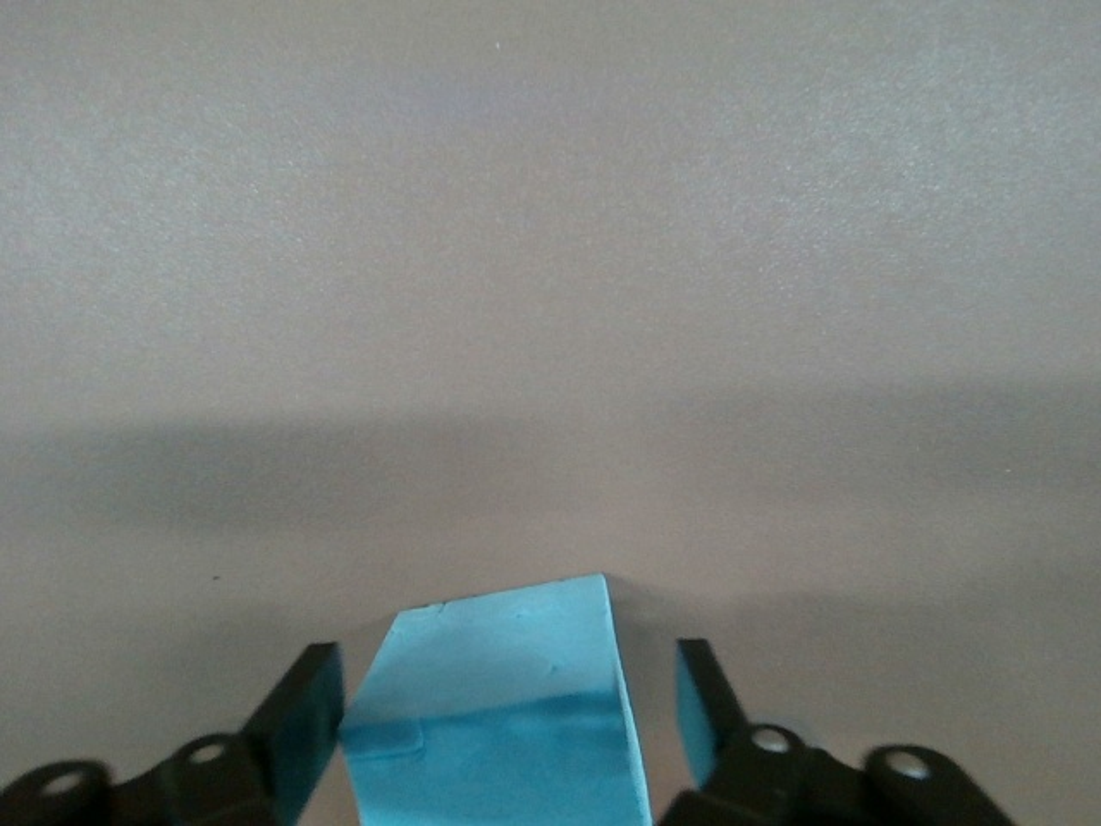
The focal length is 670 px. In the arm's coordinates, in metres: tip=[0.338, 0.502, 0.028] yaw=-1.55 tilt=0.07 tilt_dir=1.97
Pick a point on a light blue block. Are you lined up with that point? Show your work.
Light blue block: pixel (499, 716)
Going straight down, the gripper lands at: (510, 658)
Error right in the image ≈ 0.002 m
Error up in the image ≈ 0.007 m (as if seen from straight overhead; perspective puts the point's pixel below the landing spot)
Image right, in the arm's axes = (cos(yaw), sin(yaw)) = (cos(-1.55), sin(-1.55)) = (0.021, -1.000)
Image up, in the arm's axes = (-sin(yaw), cos(yaw)) = (1.000, 0.021)
Move = error right * image right + error up * image up = 0.002 * (0.021, -1.000) + 0.007 * (1.000, 0.021) = (0.007, -0.002) m
Target = tip + move = (0.338, 0.502) + (0.007, -0.002) = (0.345, 0.500) m
Distance to move = sqrt(0.007^2 + (-0.002)^2) = 0.007 m
Lined up (within 0.02 m)? 0.007 < 0.02, so yes
